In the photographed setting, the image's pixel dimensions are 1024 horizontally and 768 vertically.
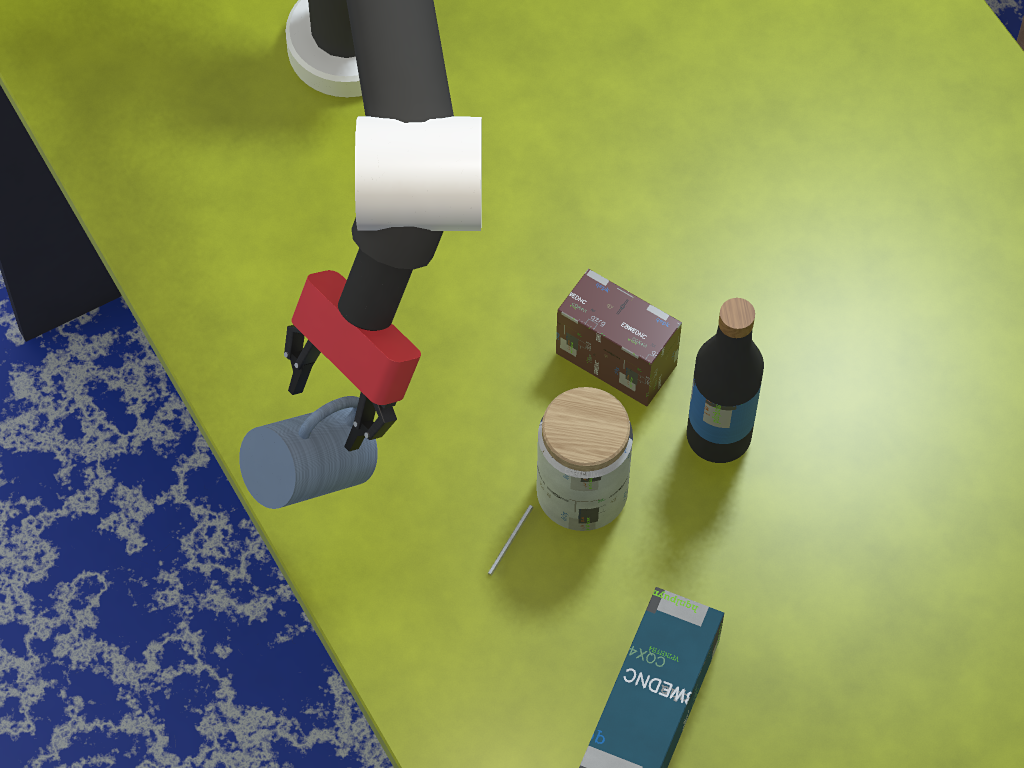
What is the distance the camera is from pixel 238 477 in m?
2.63

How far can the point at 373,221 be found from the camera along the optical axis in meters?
2.30

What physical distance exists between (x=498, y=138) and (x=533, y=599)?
1.587 feet

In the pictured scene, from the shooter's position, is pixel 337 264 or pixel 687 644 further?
pixel 337 264

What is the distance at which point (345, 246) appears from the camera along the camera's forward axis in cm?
274.2

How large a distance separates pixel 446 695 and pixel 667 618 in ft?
0.68

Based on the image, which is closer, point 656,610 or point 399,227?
point 399,227

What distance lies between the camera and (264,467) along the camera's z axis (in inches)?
96.58

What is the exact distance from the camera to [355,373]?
7.856ft

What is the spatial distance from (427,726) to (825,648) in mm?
358

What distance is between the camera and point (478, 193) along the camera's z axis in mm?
2281

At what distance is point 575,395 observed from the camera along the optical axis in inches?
99.12

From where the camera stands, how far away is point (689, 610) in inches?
98.46

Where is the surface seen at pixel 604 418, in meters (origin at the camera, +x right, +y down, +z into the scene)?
(0.080, 0.030, 2.508)

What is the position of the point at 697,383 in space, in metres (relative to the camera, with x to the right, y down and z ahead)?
(0.163, 0.000, 2.539)

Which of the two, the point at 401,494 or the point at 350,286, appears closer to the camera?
the point at 350,286

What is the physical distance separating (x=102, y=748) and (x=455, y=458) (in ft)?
3.41
